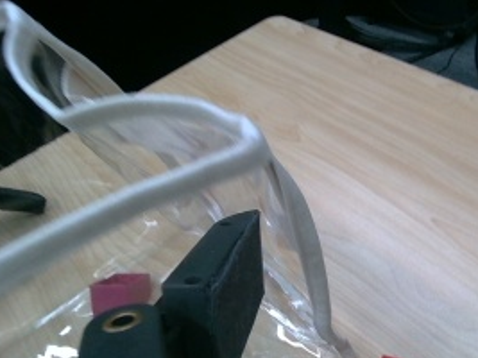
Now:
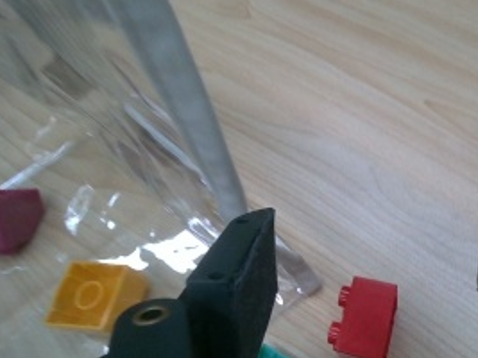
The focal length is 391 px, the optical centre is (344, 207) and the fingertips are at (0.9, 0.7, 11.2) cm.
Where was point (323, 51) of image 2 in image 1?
[355, 172]
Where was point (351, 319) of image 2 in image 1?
out of view
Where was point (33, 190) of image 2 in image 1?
[146, 274]
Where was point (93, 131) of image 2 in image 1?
[185, 229]
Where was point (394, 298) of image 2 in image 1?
out of view
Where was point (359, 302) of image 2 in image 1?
out of view
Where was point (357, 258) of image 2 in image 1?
[382, 339]
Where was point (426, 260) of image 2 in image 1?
[431, 343]
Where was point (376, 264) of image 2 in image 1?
[396, 344]
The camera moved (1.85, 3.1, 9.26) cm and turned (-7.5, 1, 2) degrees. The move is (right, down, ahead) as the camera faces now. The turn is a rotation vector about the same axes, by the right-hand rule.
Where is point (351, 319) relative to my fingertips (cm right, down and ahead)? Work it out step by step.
Match in image 1: out of view, so can't triangulate
Estimated depth ≈ 15.5 cm
Right of the camera = (x - centre x) · depth / focal length = (351 - 344) · 15.5 / 391 = 0.3 cm
Down from the camera = (y - centre y) · depth / focal length = (319 - 207) · 15.5 / 391 = 4.4 cm
From the fingertips = (right, down, depth) - fingertips = (0.3, 4.4, 15.5) - (0.9, 0.7, 11.2) = (-0.6, 3.7, 4.3) cm
Between the fingers? no
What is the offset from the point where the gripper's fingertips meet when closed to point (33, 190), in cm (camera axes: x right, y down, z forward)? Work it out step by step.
Match in image 1: (146, 274)
Lens distortion: small
Without the rotation = (146, 274) rotated by (7.5, -1, -2) degrees = (142, 229)
Disparity in x = 142 - 33 = 109 px
Pixels from centre = 142 - 344 = -202 px
Depth = (focal length · move right - pixels from centre · move ahead) / disparity = (391 · 1.85 - (-202) · 9.26) / 109 = (723.35 - (-1870.52)) / 109 = 2593.87 / 109 = 23.8 cm
Right of the camera ≈ -19.2 cm
Down from the camera ≈ -1.1 cm
From the fingertips = (right, down, depth) - fingertips = (-19.2, -1.1, 23.8) - (0.9, 0.7, 11.2) = (-20.1, -1.8, 12.6) cm
Between the fingers? no
